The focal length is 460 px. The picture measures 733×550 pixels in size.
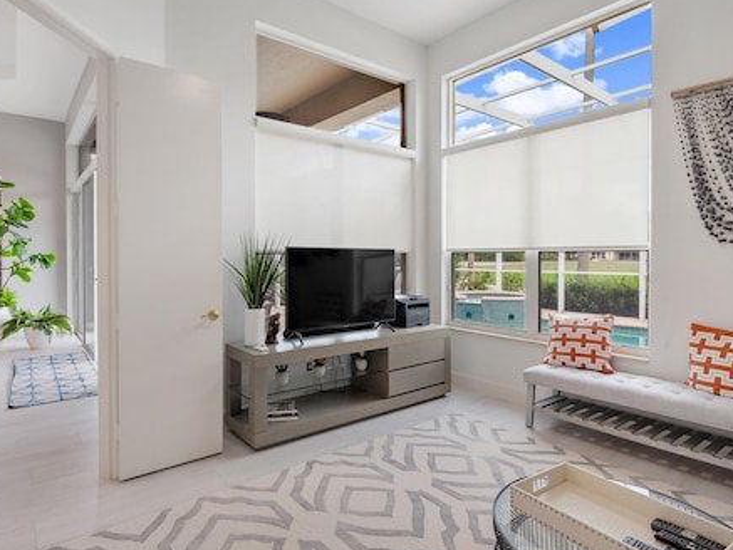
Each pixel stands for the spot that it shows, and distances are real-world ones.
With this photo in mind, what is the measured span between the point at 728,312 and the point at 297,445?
8.91ft

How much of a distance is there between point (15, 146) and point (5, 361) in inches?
116

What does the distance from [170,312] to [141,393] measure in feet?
1.49

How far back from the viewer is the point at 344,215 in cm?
391

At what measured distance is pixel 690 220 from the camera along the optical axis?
2970mm

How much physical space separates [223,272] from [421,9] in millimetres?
2743

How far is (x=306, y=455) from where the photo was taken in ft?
9.14

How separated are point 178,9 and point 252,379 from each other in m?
2.46

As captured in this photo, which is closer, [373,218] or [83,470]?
[83,470]

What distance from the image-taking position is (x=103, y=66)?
2339mm

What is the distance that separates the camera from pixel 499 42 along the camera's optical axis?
12.7 ft

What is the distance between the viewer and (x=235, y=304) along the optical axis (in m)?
3.24

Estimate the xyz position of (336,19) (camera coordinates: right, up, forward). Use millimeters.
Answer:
(-262, 2148, 3744)

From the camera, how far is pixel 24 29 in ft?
11.9

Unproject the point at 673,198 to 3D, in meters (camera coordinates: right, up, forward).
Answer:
(1.93, 0.49, 3.03)

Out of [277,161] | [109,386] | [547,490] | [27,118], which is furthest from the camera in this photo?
[27,118]

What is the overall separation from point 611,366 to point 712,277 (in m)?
0.83

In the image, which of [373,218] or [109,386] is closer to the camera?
[109,386]

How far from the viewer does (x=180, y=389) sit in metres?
2.59

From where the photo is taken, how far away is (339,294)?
3436mm

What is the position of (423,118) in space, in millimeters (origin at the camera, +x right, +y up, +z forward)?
(542, 1537, 4456)

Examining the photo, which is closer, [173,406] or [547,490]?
[547,490]

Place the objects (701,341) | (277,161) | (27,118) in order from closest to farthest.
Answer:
(701,341) → (277,161) → (27,118)
